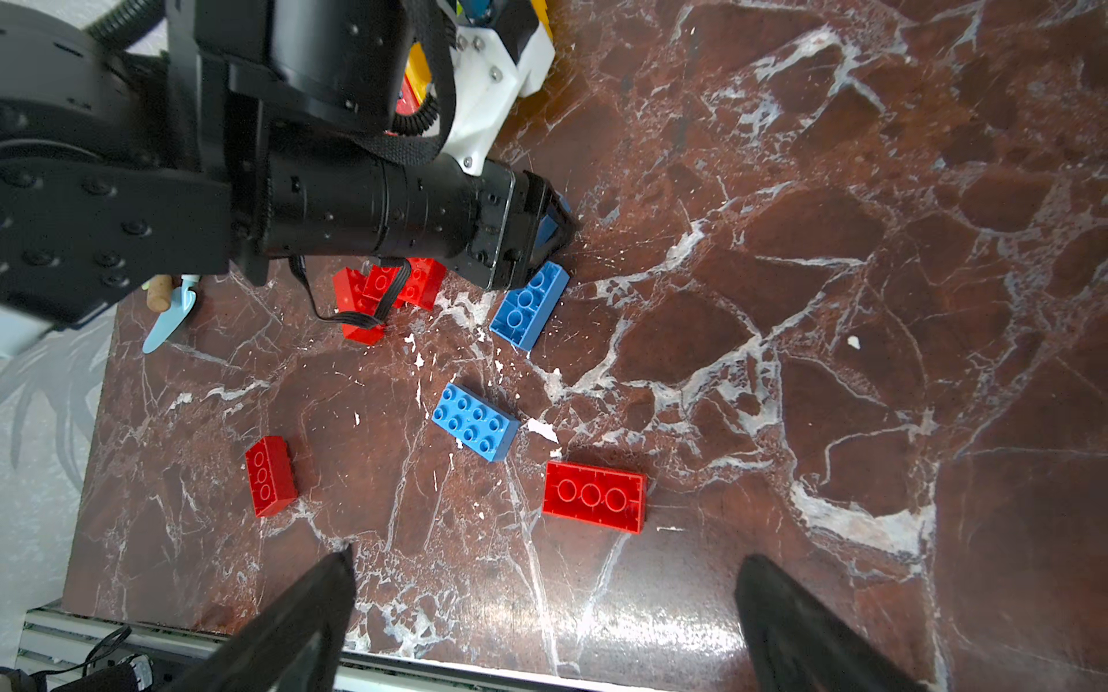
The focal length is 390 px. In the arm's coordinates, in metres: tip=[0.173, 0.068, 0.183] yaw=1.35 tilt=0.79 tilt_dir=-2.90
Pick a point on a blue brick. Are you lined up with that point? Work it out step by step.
Blue brick: pixel (463, 414)
Going straight down, the gripper lands at: (647, 496)
Offset right in the picture ≈ -0.136 m
Offset up in the picture ≈ 0.047 m
Picture right, in the arm's axes = (cos(yaw), sin(yaw)) = (cos(1.35), sin(1.35)) = (0.219, 0.976)
Picture up, in the arm's axes = (-sin(yaw), cos(yaw)) = (-0.976, 0.219)
Move = offset right × picture right + offset up × picture up = -0.136 × (0.219, 0.976) + 0.047 × (-0.976, 0.219) = (-0.076, -0.122) m
Goal = tip + move = (0.173, 0.068) + (-0.076, -0.122) = (0.097, -0.054) m
Distance to move = √((-0.076)² + (-0.122)²) = 0.144 m
Lined up (within 0.02 m)? 0.144 ≥ 0.02, so no
